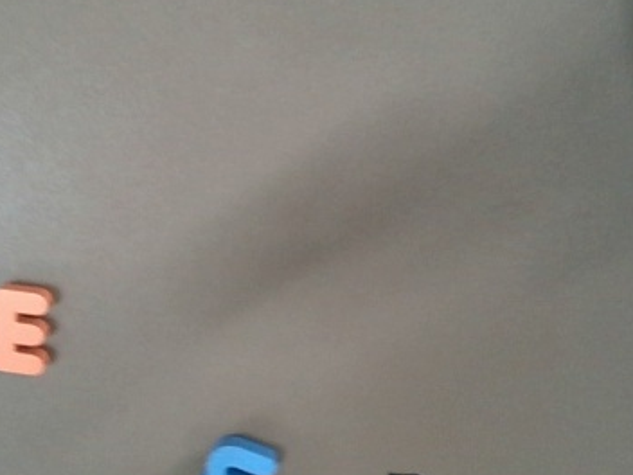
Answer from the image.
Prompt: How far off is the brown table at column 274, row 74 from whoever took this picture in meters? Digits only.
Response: 0.230

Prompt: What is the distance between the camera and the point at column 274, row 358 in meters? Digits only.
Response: 0.253

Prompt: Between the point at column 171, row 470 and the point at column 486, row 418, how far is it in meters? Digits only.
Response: 0.119

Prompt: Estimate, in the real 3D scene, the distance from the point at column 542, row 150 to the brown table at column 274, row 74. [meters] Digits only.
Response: 0.092

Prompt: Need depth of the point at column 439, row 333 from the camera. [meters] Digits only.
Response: 0.254

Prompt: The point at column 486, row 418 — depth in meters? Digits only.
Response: 0.262

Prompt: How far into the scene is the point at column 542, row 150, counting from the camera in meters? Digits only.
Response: 0.241

